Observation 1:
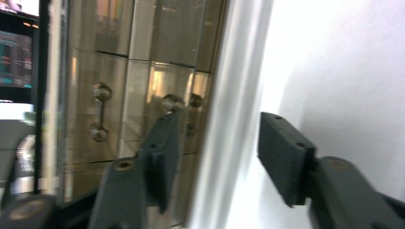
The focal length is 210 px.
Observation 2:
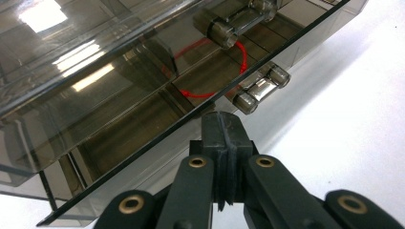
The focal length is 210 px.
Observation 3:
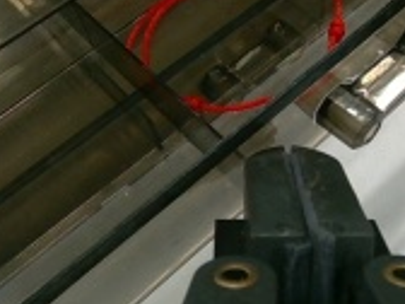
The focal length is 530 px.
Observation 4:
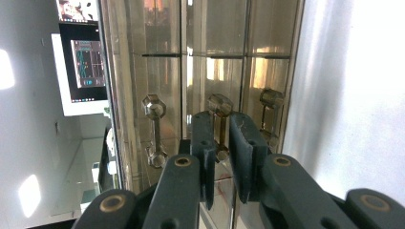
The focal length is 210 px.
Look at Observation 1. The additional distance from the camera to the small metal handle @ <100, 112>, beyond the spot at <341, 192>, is 7.2 cm.
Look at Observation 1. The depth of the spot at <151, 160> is 7.2 cm.
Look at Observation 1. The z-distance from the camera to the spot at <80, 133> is 12.6 cm.
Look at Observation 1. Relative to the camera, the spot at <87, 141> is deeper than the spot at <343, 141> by 2.9 cm.
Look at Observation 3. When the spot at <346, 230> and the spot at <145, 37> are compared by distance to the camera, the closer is the spot at <346, 230>.
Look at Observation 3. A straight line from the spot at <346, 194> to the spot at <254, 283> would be 2.6 cm long.
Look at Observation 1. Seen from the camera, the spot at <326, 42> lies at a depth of 10.8 cm.
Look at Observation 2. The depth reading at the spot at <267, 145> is 15.4 cm.
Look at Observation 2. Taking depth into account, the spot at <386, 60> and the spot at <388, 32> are 3.8 cm apart.
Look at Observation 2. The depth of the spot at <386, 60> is 18.3 cm.
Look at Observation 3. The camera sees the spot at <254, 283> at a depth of 6.9 cm.
